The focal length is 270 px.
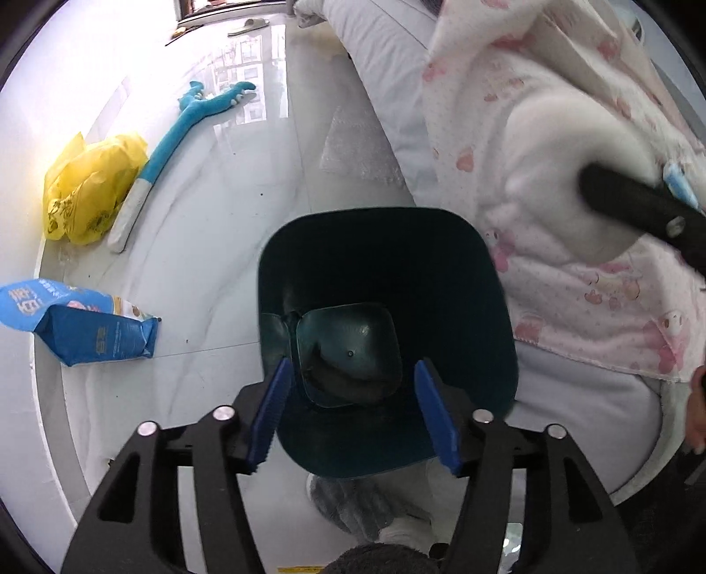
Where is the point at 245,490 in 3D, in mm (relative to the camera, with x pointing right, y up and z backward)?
(-195, -364, -373)

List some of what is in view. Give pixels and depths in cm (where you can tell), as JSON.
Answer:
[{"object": "dark teal bin", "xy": [463, 282], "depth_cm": 28.9}, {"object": "blue dinosaur-head grabber", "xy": [172, 144], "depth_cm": 52.4}, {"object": "grey cloth", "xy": [362, 507], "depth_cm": 33.1}, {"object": "sock", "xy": [569, 146]}, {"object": "yellow plastic bag", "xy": [88, 189]}, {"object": "blue packet", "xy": [74, 326]}]

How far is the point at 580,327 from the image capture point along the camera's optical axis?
0.154 metres

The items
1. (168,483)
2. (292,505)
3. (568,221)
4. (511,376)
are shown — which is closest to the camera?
(168,483)

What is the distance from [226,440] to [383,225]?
0.235 m

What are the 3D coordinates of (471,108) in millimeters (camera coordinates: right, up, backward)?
(126, 192, -216)

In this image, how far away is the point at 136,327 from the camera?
36.6 cm

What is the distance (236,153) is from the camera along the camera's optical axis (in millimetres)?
568

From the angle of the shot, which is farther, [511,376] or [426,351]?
[426,351]

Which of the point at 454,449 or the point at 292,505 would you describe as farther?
the point at 292,505

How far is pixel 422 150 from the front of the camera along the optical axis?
32.0 cm

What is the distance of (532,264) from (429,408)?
181 millimetres

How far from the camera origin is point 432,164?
30.8cm

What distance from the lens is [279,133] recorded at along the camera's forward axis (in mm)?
605

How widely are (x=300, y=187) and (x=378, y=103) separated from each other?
25.2 cm

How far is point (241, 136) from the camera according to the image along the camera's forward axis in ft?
1.921

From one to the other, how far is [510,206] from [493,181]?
0.031 m

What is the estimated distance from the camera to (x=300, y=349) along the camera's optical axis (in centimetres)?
46.0
